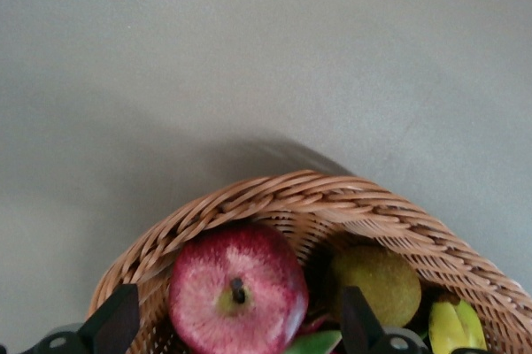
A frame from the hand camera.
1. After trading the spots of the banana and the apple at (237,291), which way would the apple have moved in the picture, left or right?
right
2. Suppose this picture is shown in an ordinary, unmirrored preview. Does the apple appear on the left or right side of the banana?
left
